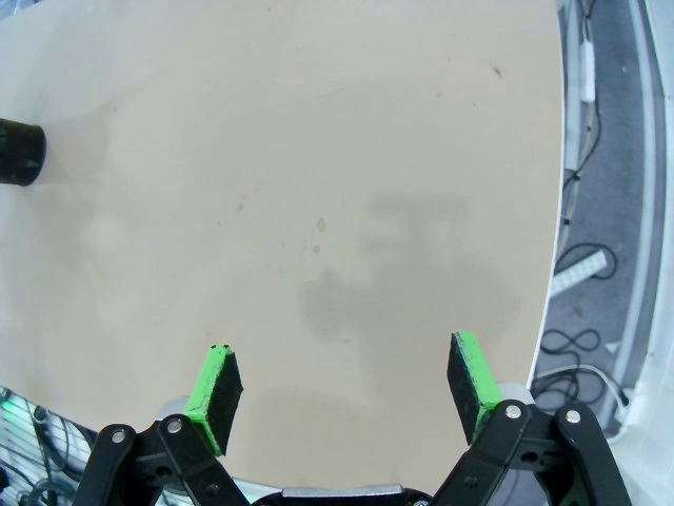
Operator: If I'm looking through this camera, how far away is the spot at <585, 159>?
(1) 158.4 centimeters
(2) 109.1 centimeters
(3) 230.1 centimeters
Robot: (2) 109.1 centimeters
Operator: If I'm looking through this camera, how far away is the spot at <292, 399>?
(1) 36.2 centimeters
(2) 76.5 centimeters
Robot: (1) 36.2 centimeters
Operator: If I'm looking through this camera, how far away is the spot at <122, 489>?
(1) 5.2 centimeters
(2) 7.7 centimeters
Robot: (2) 7.7 centimeters
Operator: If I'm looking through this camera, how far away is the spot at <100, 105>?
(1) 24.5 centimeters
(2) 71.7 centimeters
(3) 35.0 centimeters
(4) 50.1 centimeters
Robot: (3) 35.0 centimeters
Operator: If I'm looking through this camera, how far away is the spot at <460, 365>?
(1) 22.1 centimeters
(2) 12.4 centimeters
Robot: (2) 12.4 centimeters
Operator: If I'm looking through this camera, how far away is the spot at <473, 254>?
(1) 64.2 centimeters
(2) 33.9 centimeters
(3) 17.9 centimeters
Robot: (2) 33.9 centimeters
